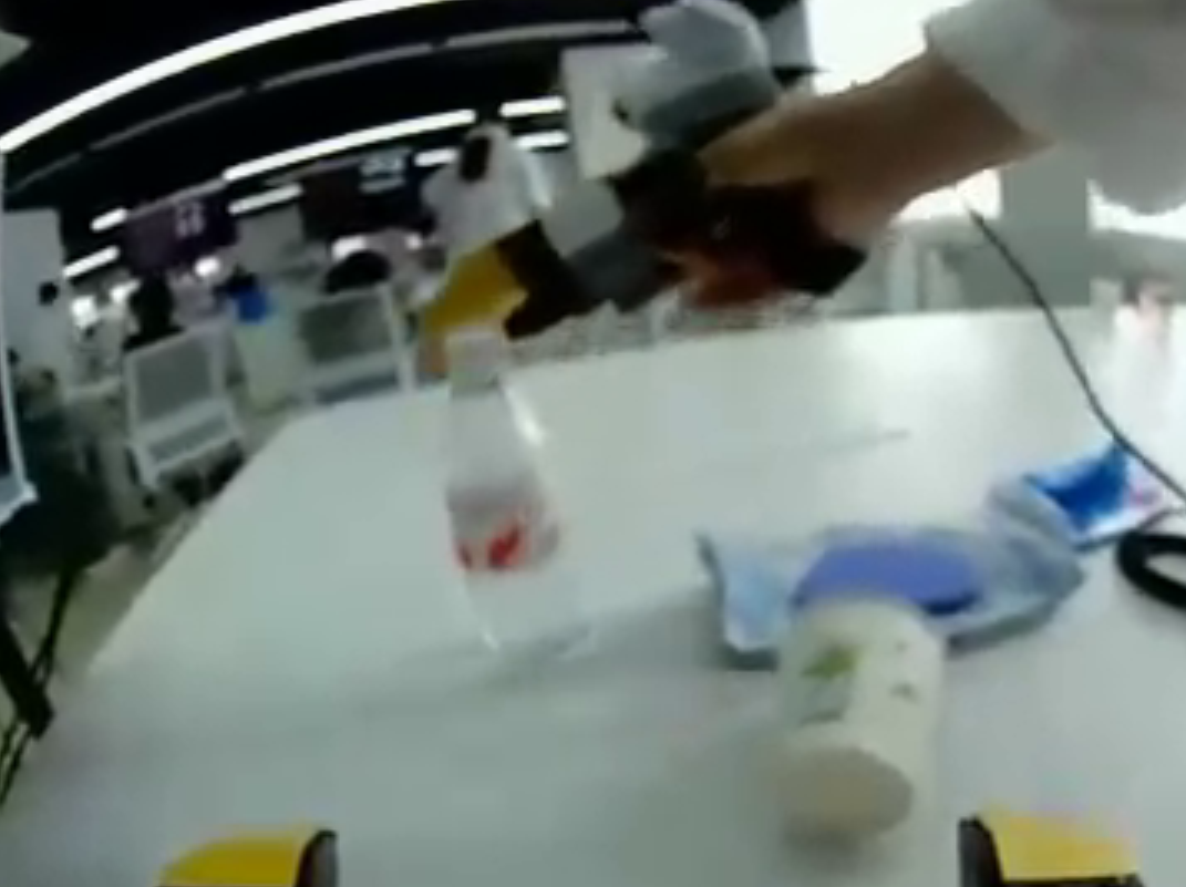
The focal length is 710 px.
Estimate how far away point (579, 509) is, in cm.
57.6
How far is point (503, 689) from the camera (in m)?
0.368
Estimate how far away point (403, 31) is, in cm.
392.4
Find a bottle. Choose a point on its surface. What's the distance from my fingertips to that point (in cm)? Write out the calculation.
Where the fingertips would meet: pixel (614, 805), depth: about 12.4 cm
Bottle: pixel (503, 519), depth: about 33.7 cm
Forward = object depth - fingertip depth = 33.7 - 12.4 = 21.3 cm
Right of the fingertips: about -5.7 cm
Down from the fingertips: about -5.7 cm
Total distance = sqrt(forward^2 + right^2 + down^2) = sqrt(21.3^2 + (-5.7)^2 + (-5.7)^2) = 22.8 cm
